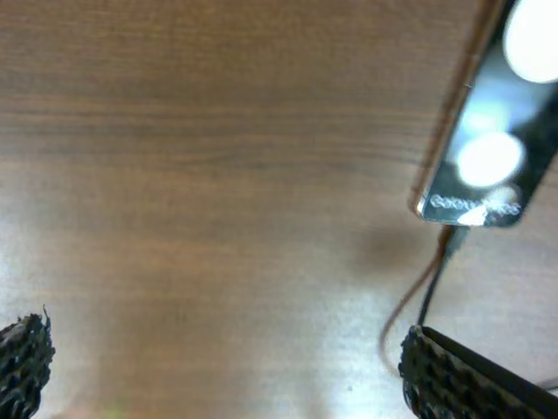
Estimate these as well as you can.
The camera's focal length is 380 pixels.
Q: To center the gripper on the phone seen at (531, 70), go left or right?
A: The phone seen at (531, 70) lies to the gripper's right.
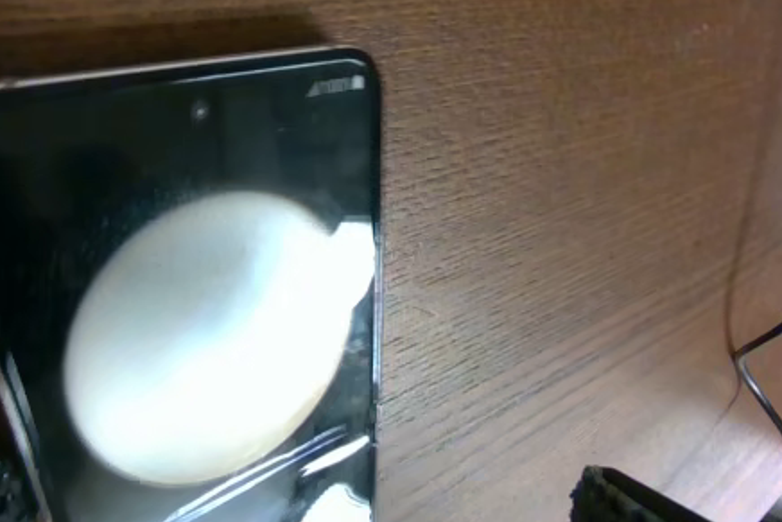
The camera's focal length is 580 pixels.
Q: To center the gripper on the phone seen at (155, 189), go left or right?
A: The phone seen at (155, 189) lies to the gripper's left.
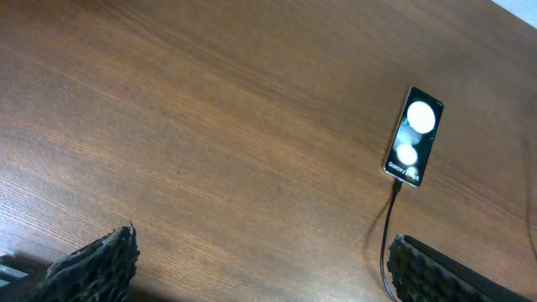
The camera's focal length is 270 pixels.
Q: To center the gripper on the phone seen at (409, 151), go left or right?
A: The phone seen at (409, 151) lies to the gripper's right.
